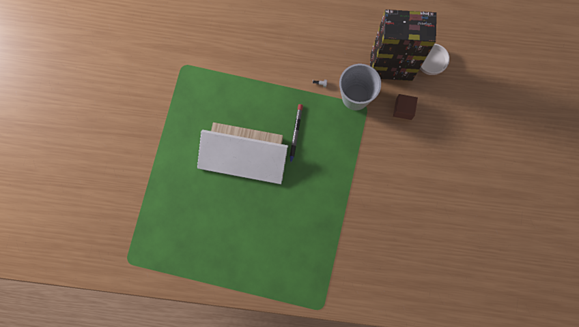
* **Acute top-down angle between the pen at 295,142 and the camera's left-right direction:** 80°
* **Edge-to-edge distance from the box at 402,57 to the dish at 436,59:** 5 mm
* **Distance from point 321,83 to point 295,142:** 122 mm
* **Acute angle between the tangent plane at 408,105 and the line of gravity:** 90°
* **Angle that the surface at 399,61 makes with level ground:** 90°
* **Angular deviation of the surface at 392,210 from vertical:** 90°
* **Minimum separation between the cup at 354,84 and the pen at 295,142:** 74 mm
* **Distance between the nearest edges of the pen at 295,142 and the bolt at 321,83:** 45 mm
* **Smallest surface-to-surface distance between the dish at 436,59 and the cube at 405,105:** 58 mm
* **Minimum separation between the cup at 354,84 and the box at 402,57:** 9 mm
